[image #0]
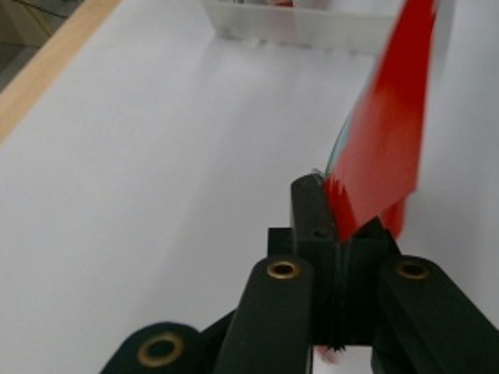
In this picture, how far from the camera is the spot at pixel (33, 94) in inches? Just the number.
19
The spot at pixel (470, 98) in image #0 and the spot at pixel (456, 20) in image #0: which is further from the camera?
spot at pixel (456, 20) in image #0
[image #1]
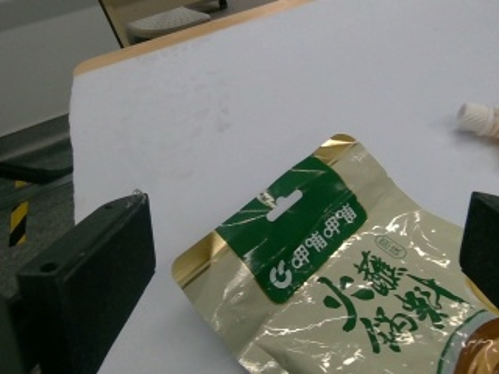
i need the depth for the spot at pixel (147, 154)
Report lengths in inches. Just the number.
11
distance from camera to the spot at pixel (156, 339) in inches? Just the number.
7
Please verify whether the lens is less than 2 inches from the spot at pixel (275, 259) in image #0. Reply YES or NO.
NO
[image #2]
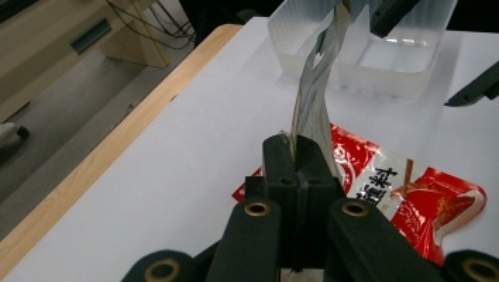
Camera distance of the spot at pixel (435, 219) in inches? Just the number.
11
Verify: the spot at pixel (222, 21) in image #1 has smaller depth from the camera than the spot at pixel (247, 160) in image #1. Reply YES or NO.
NO
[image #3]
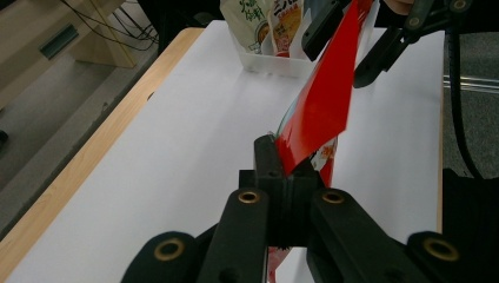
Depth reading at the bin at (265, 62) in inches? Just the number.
18
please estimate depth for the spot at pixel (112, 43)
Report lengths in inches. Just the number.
59
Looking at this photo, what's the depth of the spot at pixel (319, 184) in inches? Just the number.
3
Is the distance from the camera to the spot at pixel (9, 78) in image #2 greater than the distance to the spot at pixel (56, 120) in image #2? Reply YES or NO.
NO
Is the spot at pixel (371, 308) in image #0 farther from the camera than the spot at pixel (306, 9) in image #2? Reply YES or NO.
NO
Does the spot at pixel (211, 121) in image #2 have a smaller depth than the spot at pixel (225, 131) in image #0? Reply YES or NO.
NO
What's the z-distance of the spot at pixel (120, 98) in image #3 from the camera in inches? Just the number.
59
